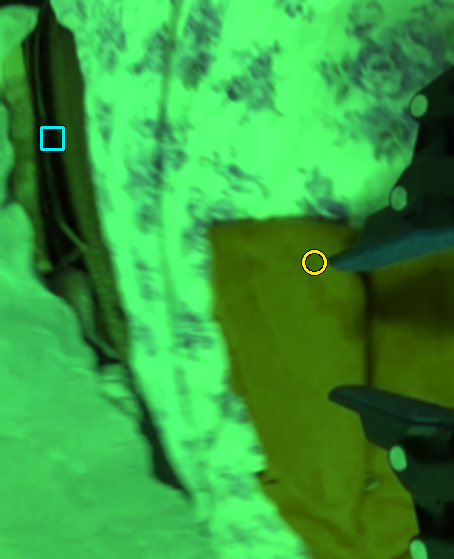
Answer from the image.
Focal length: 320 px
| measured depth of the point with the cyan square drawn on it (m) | 0.42 |
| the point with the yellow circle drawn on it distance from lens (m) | 0.16 |
